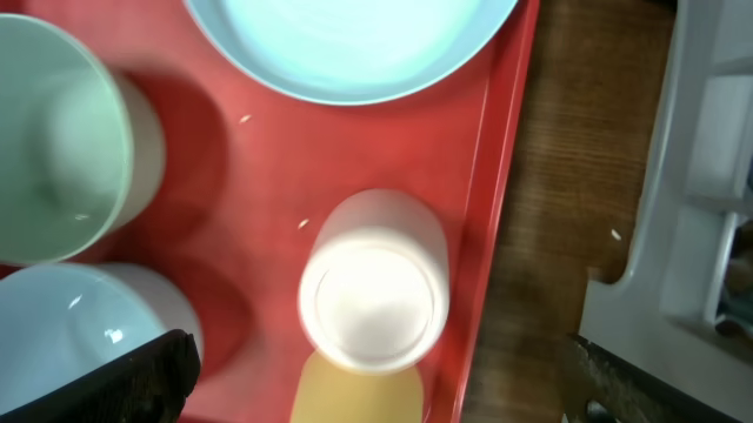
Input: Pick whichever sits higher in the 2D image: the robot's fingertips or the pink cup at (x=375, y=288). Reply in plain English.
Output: In the 2D image, the pink cup at (x=375, y=288) appears higher than the robot's fingertips.
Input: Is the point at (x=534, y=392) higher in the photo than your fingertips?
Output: No.
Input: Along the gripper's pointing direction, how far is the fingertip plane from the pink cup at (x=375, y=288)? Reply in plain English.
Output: For the fingertips to be even with the pink cup at (x=375, y=288), the arm must advance 4.4 cm.
